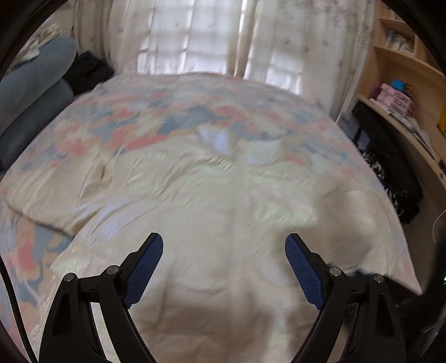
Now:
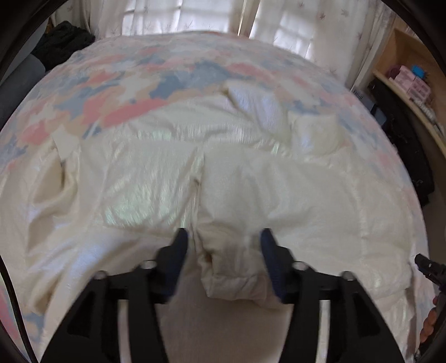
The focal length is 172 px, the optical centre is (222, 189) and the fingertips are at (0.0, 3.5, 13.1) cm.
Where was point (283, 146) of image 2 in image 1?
[229, 161]
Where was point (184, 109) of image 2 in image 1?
[174, 142]
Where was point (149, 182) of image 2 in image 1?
[151, 176]
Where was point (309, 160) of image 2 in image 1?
[248, 170]
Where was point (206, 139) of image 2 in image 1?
[182, 158]
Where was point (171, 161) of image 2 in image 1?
[163, 168]
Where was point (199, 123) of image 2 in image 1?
[180, 150]
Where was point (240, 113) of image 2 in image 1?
[203, 143]
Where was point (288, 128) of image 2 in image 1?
[234, 150]
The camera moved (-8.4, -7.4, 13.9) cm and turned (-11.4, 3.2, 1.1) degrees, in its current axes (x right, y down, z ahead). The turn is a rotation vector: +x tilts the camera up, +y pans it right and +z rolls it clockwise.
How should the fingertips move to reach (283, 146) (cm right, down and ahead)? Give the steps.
Match in image 1: (229, 161)
Lens distortion: small
Corrected for the turn = (229, 161) rotated by (11.4, -3.2, -1.1) degrees = (219, 124)
Parallax in x = 219 - 283 = -64 px
Pixels from centre = 219 - 222 = -3 px
Depth = (focal length * move right - pixels from centre * move ahead) / parallax = (172 * (-8.4) - (-3) * 13.9) / (-64) = (-1444.8 - (-41.7)) / (-64) = -1403.1 / (-64) = 21.9 cm
Right of the camera ~ 8.4 cm
Down from the camera ~ -5.9 cm
Offset = (right, down, depth) - fingertips = (8.4, -5.9, 21.9) - (0.0, 3.5, 13.1) = (8.4, -9.4, 8.8) cm
Would the fingertips close on that exact spot? no
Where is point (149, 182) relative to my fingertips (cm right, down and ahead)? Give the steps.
Match in image 1: (151, 176)
Lens distortion: small
Corrected for the turn = (151, 176) rotated by (11.4, -3.2, -1.1) degrees = (136, 141)
Parallax in y = 141 - 182 = -41 px
Pixels from centre = 141 - 189 = -48 px
Depth = (focal length * move down - pixels from centre * move ahead) / parallax = (172 * (-7.4) - (-48) * 13.9) / (-41) = (-1272.8 - (-667.2)) / (-41) = -605.6 / (-41) = 14.8 cm
Right of the camera ~ -6.6 cm
Down from the camera ~ -0.7 cm
Offset = (right, down, depth) - fingertips = (-6.6, -0.7, 14.8) - (0.0, 3.5, 13.1) = (-6.6, -4.2, 1.7) cm
Would the fingertips close on that exact spot? no
